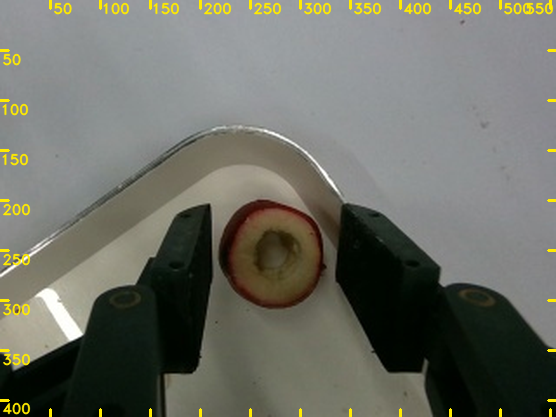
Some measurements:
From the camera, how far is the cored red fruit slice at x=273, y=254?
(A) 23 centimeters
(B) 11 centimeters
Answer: B
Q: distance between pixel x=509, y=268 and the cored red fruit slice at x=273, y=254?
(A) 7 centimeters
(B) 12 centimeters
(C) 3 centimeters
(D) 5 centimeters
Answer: A
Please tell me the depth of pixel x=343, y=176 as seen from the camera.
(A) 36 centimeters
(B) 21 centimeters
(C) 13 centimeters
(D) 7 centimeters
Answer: C
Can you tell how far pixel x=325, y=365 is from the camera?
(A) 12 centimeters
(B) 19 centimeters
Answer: A
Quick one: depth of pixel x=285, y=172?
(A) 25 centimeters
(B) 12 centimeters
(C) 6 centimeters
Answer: B
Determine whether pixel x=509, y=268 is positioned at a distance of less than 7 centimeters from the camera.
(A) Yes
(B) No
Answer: B
